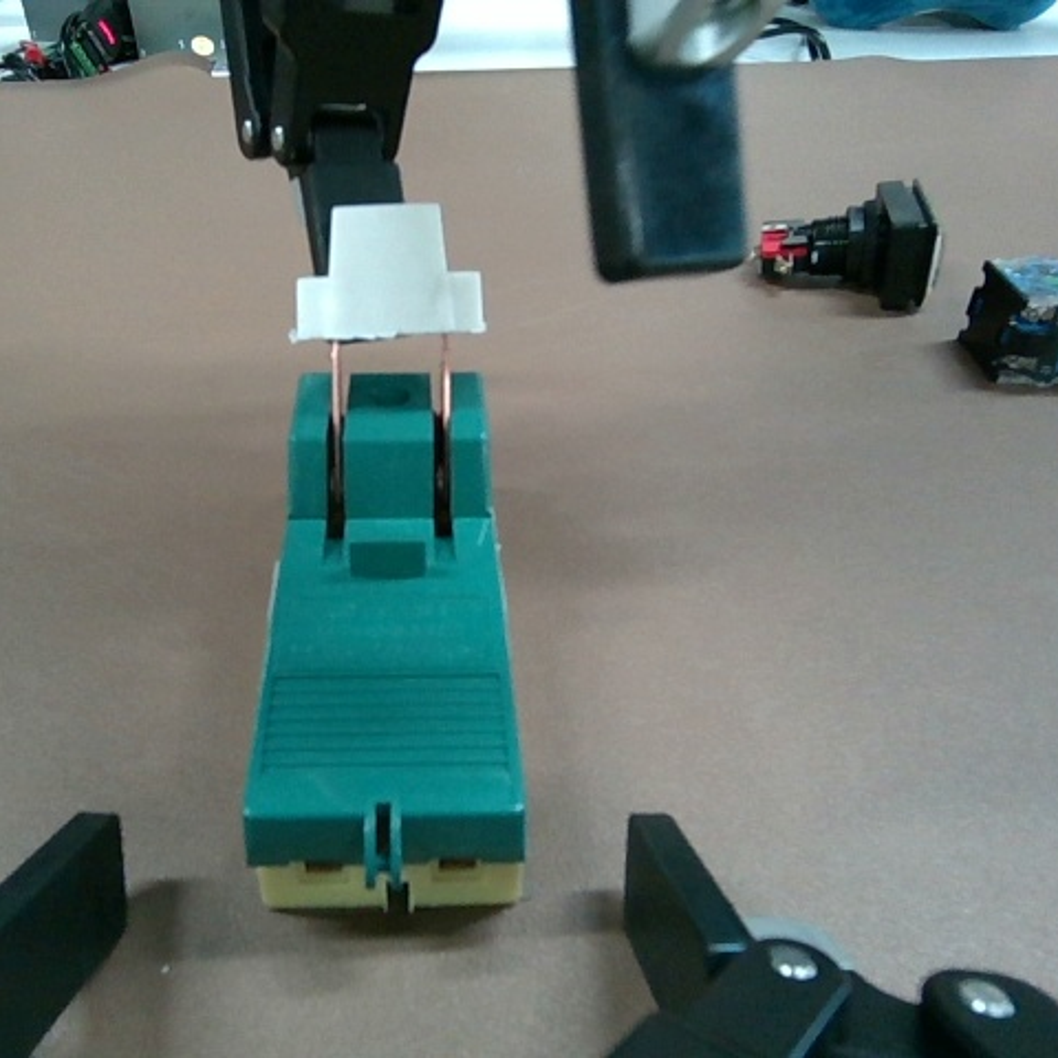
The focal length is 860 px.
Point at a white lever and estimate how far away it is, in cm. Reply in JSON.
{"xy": [389, 274], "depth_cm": 17.2}
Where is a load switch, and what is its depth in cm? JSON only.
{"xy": [389, 686], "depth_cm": 14.4}
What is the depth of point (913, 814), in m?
0.158
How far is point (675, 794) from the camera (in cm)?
16.2
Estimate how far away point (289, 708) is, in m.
0.141
